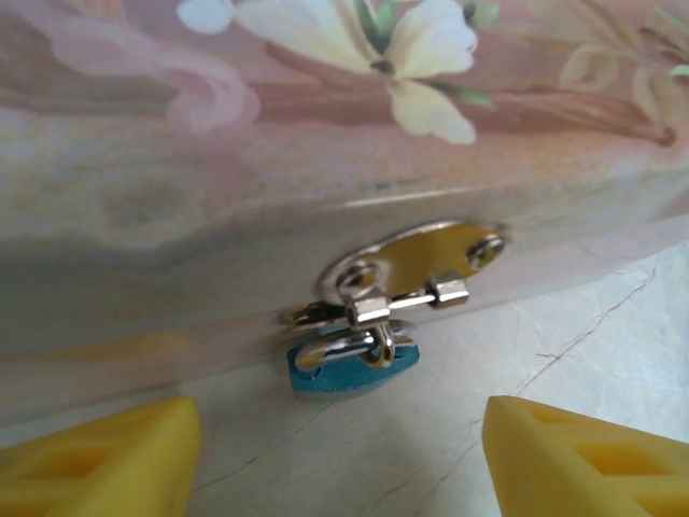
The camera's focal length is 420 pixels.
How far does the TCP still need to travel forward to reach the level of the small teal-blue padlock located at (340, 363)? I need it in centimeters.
1.1
